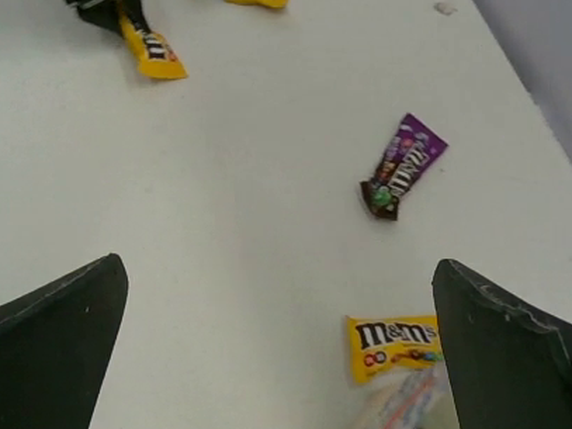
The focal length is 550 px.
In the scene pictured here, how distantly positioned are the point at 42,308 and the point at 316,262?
0.471 metres

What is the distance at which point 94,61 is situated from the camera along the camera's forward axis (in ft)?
2.131

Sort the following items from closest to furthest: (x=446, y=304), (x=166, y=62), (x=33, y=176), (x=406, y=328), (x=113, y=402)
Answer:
(x=446, y=304) < (x=113, y=402) < (x=406, y=328) < (x=33, y=176) < (x=166, y=62)

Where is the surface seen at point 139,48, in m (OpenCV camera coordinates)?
(-0.165, -0.187, 0.623)

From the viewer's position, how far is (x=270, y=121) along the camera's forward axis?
641 millimetres

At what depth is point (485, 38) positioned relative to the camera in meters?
0.744

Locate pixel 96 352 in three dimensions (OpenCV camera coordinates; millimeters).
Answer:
(-45, 33, 132)

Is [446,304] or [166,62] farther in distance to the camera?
[166,62]

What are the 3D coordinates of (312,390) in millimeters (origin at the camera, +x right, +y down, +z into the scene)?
(25, 163, 512)

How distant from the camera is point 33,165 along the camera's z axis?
1.907 ft

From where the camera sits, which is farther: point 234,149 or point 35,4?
point 35,4

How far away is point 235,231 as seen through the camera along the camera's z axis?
57.5 centimetres

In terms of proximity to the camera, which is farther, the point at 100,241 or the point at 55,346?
the point at 100,241

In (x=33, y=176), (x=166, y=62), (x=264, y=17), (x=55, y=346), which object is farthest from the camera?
(x=264, y=17)

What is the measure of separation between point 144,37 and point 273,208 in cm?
24.6

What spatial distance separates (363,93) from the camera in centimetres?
67.6

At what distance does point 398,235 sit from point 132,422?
0.321 m

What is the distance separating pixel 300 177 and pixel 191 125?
0.136 meters

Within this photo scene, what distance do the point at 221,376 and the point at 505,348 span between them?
0.440 m

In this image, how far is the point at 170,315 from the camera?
52.8cm

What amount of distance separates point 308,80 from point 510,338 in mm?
606

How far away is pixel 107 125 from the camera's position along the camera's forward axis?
613 millimetres

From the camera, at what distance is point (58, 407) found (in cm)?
11.2
